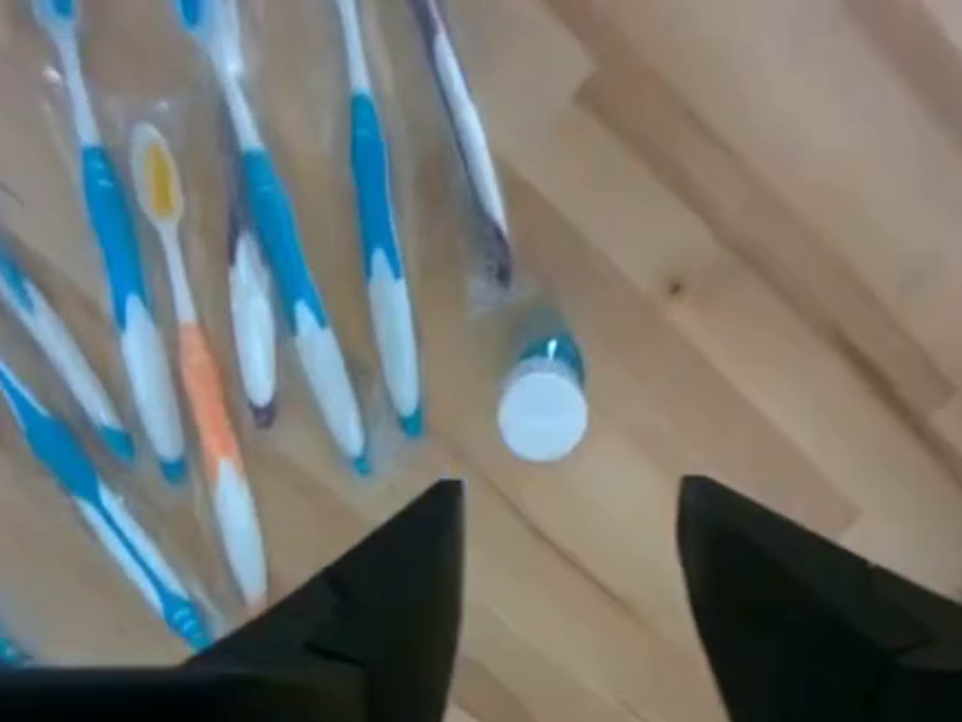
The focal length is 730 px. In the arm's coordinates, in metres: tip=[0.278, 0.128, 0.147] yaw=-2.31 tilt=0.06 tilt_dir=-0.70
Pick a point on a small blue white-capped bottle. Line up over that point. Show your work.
Small blue white-capped bottle: pixel (544, 408)
Going straight down, the gripper lands at: (561, 383)
Error right in the picture ≈ -0.004 m
Error up in the picture ≈ -0.006 m
Picture right, in the arm's axes = (cos(yaw), sin(yaw)) = (cos(-2.31), sin(-2.31)) = (-0.674, -0.739)
Picture up, in the arm's axes = (-sin(yaw), cos(yaw)) = (0.739, -0.674)
Move = error right * picture right + error up * picture up = -0.004 * (-0.674, -0.739) + (-0.006) * (0.739, -0.674) = (-0.002, 0.007) m
Target = tip + move = (0.278, 0.128) + (-0.002, 0.007) = (0.276, 0.135) m
Length of the move = sqrt((-0.002)^2 + 0.007^2) = 0.007 m
Lined up before moving (within 0.02 m)? 0.007 < 0.02, so yes
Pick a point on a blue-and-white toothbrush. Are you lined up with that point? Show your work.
Blue-and-white toothbrush: pixel (391, 302)
Going straight down, the gripper lands at: (561, 383)
Error right in the picture ≈ -0.056 m
Error up in the picture ≈ 0.005 m
Picture right, in the arm's axes = (cos(yaw), sin(yaw)) = (cos(-2.31), sin(-2.31)) = (-0.674, -0.739)
Picture up, in the arm's axes = (-sin(yaw), cos(yaw)) = (0.739, -0.674)
Move = error right * picture right + error up * picture up = -0.056 * (-0.674, -0.739) + 0.005 * (0.739, -0.674) = (0.041, 0.038) m
Target = tip + move = (0.278, 0.128) + (0.041, 0.038) = (0.319, 0.166) m
Length of the move = sqrt(0.041^2 + 0.038^2) = 0.056 m
Lined up (within 0.02 m)? 0.056 >= 0.02, so no
